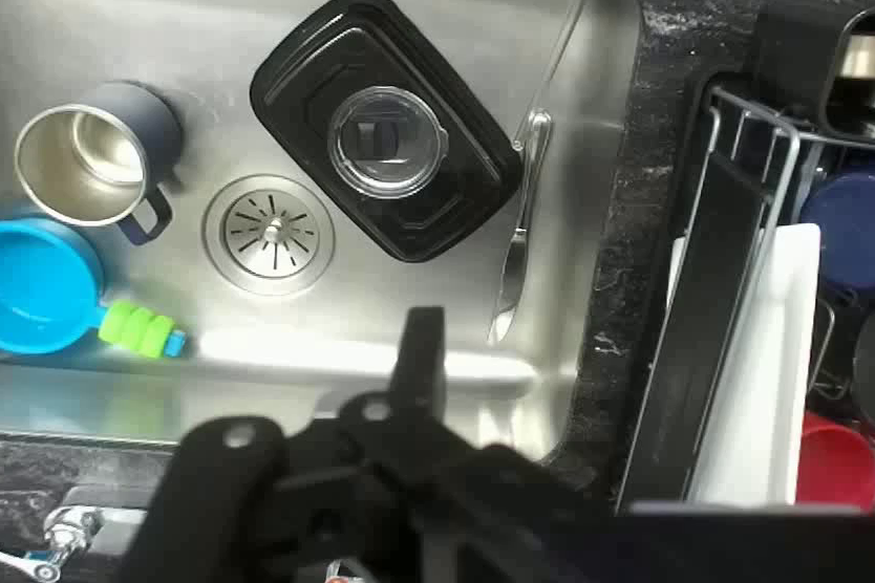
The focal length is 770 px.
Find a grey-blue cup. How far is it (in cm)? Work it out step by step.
Location: (99, 144)
Opposite edges: (79, 224), (125, 81)
Apparent size = sqrt((125 - 79)^2 + (224 - 81)^2) = 150 px
True size ≈ 11.6 cm
Depth = focal length * true size / apparent size = 770 * 11.6 / 150 = 59.5 cm
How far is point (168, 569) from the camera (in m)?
0.08
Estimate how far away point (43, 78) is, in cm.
62.4
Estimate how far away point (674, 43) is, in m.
0.51
